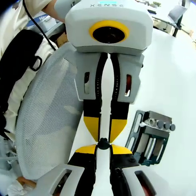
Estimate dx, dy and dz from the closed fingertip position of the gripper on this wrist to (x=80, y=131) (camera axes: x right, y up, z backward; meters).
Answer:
(-0.064, -0.038, -0.139)

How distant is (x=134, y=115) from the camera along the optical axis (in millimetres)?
246

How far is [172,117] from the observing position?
0.215 m

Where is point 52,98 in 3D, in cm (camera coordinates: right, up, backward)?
(-13.9, 0.0, -24.1)

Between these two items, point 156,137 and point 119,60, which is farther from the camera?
point 156,137

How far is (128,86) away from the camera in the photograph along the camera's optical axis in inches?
3.88

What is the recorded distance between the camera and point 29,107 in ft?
0.597

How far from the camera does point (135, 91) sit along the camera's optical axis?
0.320ft

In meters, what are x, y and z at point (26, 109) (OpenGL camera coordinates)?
(-0.194, -0.028, -0.172)

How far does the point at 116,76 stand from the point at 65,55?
206 millimetres

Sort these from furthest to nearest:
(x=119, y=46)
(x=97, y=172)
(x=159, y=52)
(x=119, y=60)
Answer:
(x=159, y=52) → (x=97, y=172) → (x=119, y=60) → (x=119, y=46)

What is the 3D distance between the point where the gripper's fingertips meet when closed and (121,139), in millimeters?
135

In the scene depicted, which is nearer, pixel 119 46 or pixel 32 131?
pixel 119 46

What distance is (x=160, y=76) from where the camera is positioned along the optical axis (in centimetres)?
27.0

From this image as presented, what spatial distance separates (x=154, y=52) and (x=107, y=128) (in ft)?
1.315

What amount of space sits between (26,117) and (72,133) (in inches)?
6.98

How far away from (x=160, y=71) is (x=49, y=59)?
40.1 centimetres

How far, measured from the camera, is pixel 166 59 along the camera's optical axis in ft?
0.962

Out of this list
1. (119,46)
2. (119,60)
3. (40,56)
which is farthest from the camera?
(40,56)

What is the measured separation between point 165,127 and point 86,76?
214 mm

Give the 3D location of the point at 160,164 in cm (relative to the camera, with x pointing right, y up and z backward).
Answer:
(21.0, -22.2, -16.8)

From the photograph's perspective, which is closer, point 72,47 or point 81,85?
point 81,85

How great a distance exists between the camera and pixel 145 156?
0.171 meters

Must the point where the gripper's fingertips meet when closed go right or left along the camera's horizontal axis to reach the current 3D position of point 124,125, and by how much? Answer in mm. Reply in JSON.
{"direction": "right", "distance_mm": 28}

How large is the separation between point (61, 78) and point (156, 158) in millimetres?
389

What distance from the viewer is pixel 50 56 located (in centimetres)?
20.3

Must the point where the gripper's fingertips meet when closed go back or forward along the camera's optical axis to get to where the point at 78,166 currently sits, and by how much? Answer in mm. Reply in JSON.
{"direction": "back", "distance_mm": 68}
